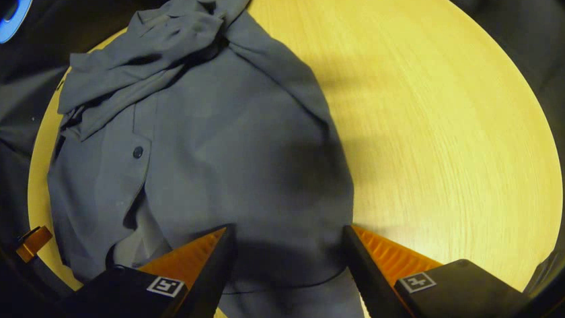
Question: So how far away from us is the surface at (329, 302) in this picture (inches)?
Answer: 4.6

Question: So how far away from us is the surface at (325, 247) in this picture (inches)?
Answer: 5.4

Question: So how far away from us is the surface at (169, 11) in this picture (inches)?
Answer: 11.7

